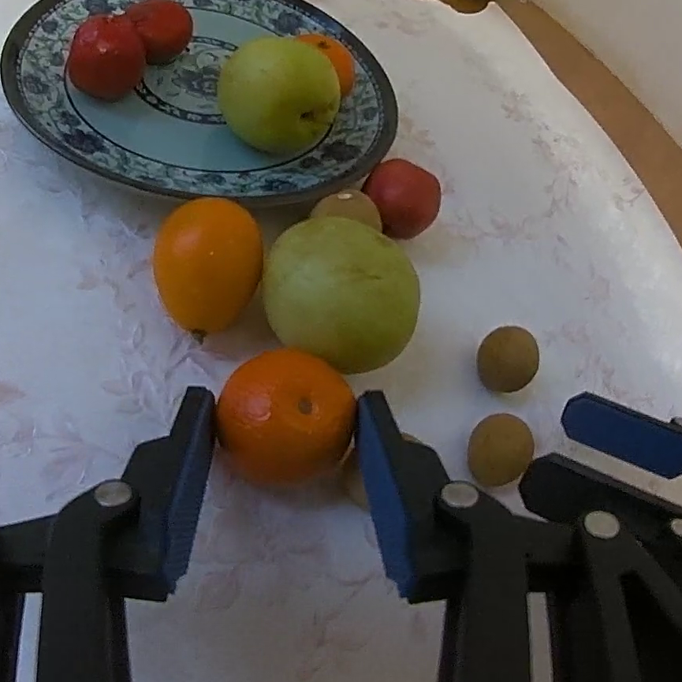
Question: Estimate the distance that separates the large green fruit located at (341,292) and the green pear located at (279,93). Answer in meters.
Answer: 0.075 m

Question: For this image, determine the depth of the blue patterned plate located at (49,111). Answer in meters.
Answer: 0.160 m

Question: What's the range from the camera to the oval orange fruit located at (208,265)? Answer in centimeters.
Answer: 12.6 cm

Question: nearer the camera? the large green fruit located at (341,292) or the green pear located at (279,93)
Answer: The large green fruit

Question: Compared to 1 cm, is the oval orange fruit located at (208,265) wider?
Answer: Yes

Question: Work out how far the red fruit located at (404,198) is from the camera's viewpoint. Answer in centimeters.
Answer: 16.8 cm

